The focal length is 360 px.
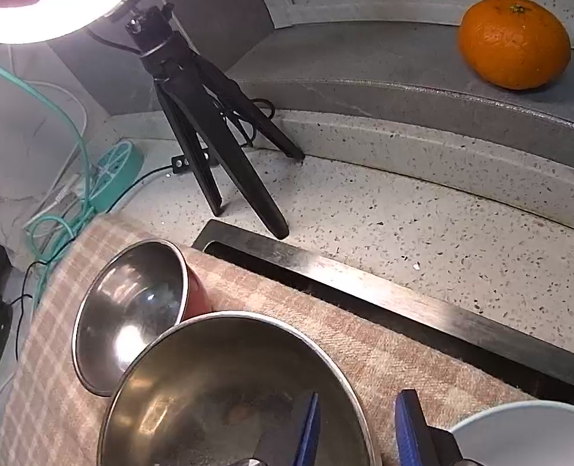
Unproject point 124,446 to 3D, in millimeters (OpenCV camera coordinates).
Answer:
(-94, 107, 157)

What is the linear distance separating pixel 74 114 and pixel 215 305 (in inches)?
20.54

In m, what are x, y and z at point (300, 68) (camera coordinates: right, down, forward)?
(0.006, -0.151, 0.306)

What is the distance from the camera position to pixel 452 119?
0.229 meters

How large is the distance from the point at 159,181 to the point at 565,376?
0.475 metres

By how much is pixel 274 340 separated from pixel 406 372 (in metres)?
0.079

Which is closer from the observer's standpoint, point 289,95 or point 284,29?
point 289,95

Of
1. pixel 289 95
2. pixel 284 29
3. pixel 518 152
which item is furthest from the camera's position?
pixel 284 29

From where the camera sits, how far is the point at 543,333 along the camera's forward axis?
0.180m

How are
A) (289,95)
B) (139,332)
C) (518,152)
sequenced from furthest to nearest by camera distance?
(289,95), (139,332), (518,152)

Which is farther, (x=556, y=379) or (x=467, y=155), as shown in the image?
(x=467, y=155)

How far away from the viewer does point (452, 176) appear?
0.256m

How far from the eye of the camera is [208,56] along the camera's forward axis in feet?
1.112

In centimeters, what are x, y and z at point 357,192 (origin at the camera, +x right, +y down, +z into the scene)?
(5.9, -3.6, 30.6)

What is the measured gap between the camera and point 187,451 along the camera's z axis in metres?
0.165

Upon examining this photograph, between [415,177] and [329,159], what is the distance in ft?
0.293

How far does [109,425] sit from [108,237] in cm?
27.2

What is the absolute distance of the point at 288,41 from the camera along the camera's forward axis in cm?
35.3

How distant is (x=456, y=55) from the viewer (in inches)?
9.27

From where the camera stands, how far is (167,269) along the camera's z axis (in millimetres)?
245

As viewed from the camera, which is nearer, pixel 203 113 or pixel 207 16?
pixel 203 113

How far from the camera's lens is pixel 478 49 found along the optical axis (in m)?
0.181

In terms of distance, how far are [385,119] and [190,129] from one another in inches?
6.03
